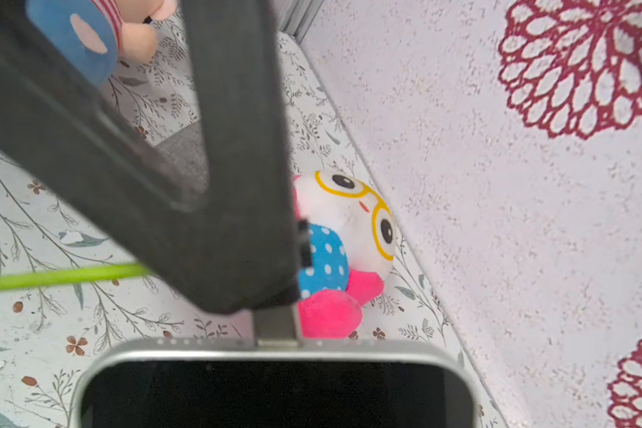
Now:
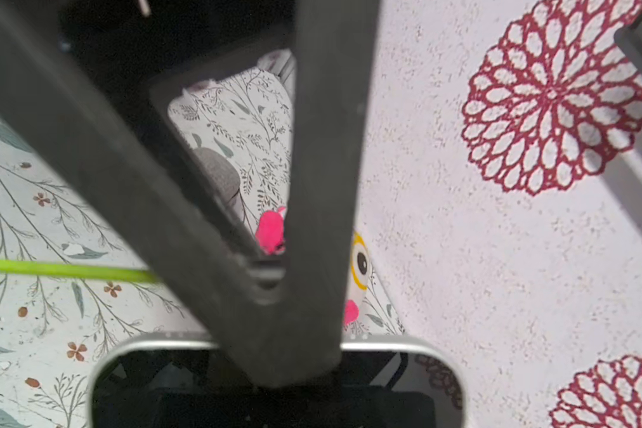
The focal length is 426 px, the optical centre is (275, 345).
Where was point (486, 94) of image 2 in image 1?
[527, 27]
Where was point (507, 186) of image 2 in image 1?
[554, 130]
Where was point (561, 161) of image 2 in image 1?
[618, 95]
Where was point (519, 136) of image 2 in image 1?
[567, 71]
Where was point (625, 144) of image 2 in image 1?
out of view
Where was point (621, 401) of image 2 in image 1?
out of view
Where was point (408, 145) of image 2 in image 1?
[438, 96]
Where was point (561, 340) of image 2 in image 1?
[622, 303]
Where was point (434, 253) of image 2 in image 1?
[470, 214]
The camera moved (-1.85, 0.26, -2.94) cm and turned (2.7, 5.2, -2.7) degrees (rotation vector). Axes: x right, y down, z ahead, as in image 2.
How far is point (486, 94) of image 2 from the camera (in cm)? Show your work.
In image 1: (527, 27)
Lens distortion: small, but non-square pixels can throw off triangulation
Estimated depth ≈ 55.3 cm
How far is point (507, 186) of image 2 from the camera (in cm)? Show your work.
In image 1: (554, 130)
Lens distortion: small, but non-square pixels can throw off triangulation
Estimated depth ≈ 54.0 cm
